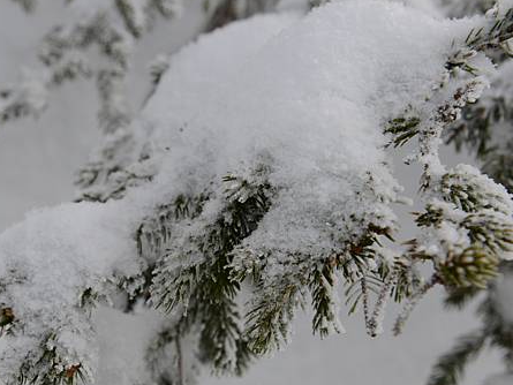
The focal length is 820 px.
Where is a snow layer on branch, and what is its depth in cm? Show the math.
Position in the image: (236, 131)
Opposite edges: (12, 346), (468, 21)
Span in pixels = √((468 - 12)² + (346 - 21)²) = 560 px
Physical span ≈ 27.0 cm
Depth = focal length × physical span / span in pixels = 820 × 27.0 / 560 = 39.5 cm
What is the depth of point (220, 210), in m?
0.381
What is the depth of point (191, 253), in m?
0.382
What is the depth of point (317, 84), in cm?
38.9
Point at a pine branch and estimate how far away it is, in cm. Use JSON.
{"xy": [453, 367], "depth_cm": 67.0}
